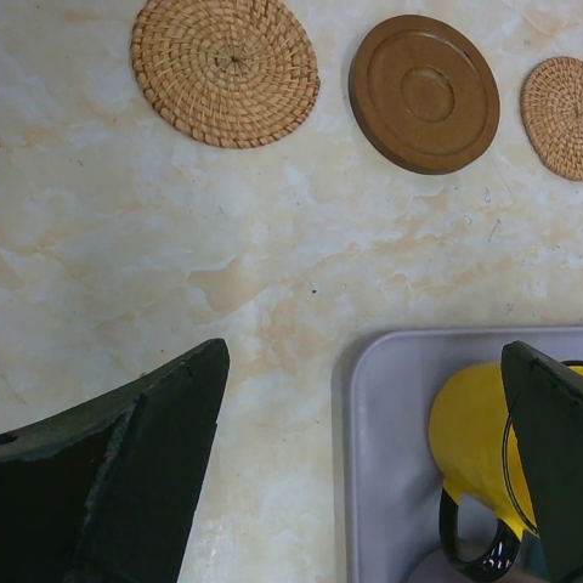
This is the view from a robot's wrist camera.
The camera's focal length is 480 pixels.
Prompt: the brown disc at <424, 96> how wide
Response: 10.8 cm

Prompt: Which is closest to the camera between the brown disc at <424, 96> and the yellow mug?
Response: The yellow mug

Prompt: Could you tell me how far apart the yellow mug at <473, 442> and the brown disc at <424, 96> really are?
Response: 22.3 cm

